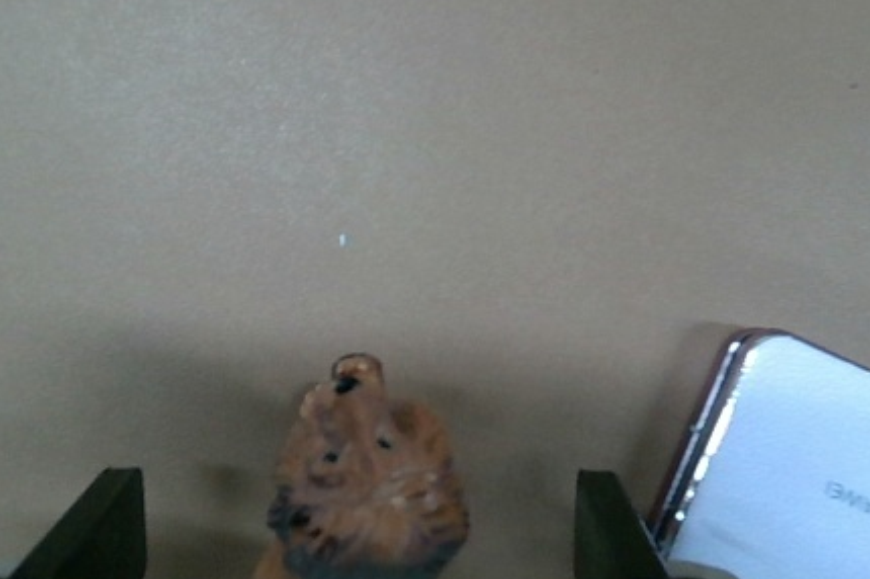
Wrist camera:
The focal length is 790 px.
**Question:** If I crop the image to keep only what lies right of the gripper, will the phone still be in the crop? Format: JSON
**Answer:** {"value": "yes"}

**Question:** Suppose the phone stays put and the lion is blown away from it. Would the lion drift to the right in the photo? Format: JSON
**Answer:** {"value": "no"}

